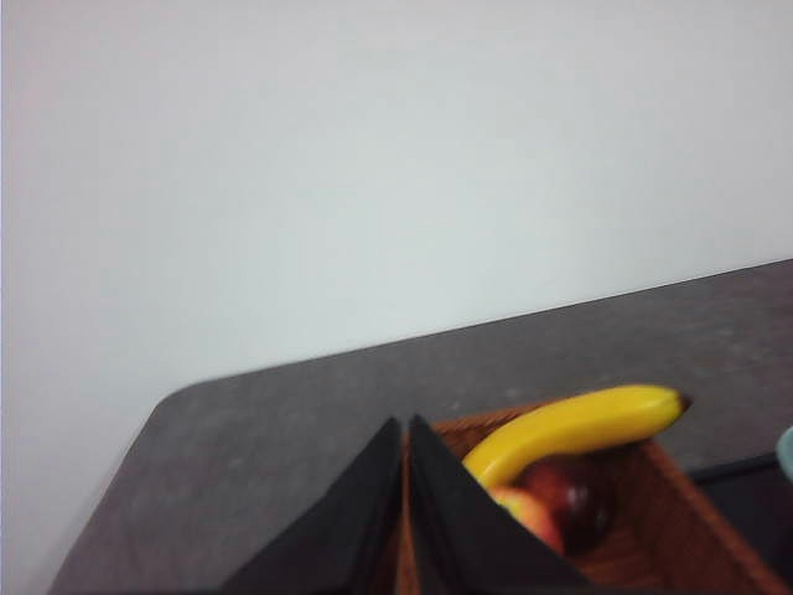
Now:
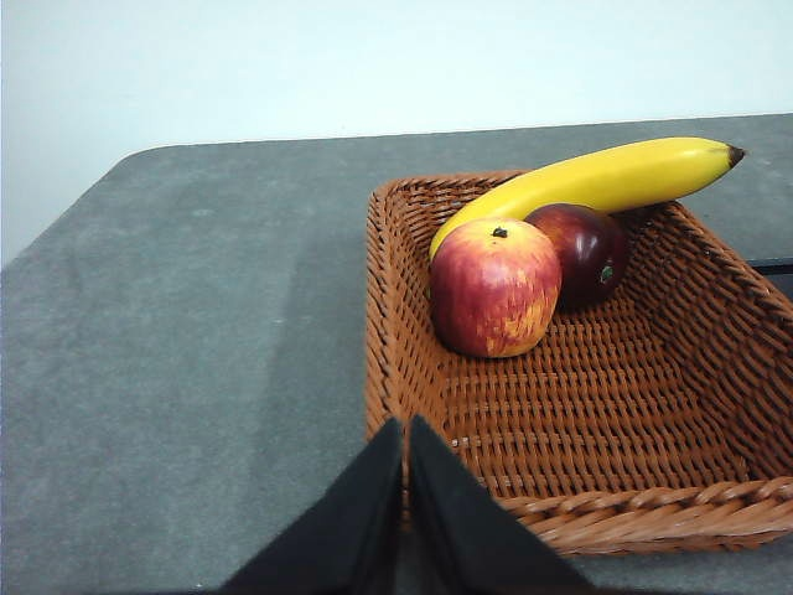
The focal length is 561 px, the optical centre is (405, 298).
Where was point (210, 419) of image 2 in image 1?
out of view
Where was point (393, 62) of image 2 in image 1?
[387, 285]
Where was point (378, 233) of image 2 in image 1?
hidden
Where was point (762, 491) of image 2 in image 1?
out of view
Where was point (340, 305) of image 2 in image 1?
hidden
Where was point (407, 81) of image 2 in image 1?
[400, 298]
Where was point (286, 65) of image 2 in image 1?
[296, 302]
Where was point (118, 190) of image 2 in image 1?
[158, 443]
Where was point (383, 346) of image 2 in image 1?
out of view
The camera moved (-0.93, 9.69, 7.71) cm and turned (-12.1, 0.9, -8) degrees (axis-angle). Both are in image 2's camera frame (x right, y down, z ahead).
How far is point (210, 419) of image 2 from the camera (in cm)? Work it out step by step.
Same point in image 1: out of view, so can't triangulate
Estimated depth ≈ 29.3 cm
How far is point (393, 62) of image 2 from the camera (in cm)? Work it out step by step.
Same point in image 1: (387, 285)
Lens distortion: small
Corrected for the turn = (387, 285) rotated by (12.1, -0.9, 8) degrees = (388, 161)
Disparity in y = 161 - 62 = 99 px
Pixels from centre = 161 - 298 = -137 px
Depth = (focal length · move down - pixels from centre · move ahead) / disparity = (561 · 9.69 - (-137) · 7.71) / 99 = (5436.09 - (-1056.27)) / 99 = 6492.36 / 99 = 65.6 cm
